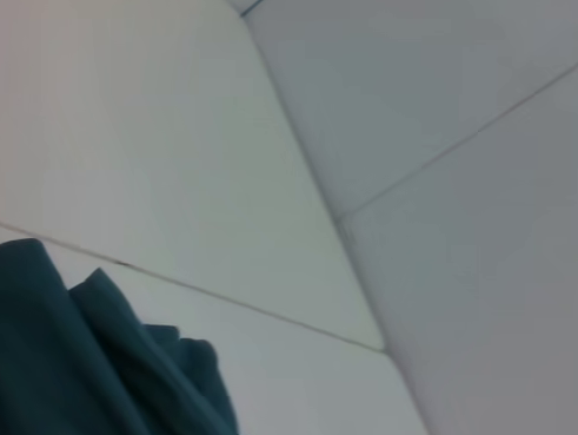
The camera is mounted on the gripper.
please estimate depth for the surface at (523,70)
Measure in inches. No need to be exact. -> 34
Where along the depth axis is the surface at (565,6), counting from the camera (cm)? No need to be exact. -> 85
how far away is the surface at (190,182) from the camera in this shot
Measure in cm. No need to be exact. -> 62
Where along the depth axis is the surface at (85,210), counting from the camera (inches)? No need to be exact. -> 18
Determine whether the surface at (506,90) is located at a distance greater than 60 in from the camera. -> No.
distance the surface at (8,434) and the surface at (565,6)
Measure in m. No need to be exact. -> 0.79
